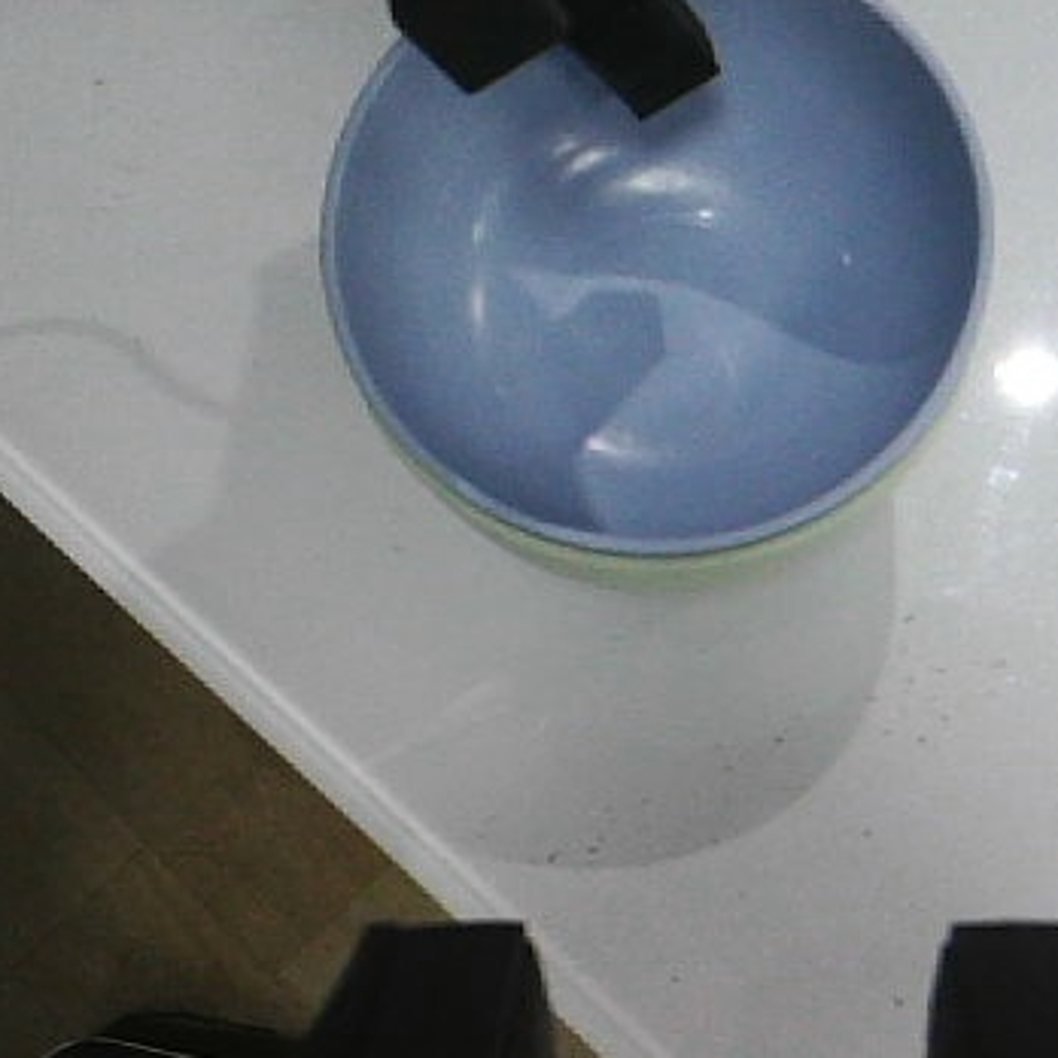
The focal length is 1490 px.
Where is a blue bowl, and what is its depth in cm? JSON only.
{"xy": [658, 335], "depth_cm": 36.2}
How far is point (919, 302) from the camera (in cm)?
32.8
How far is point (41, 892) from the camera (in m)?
1.23
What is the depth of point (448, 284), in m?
0.34
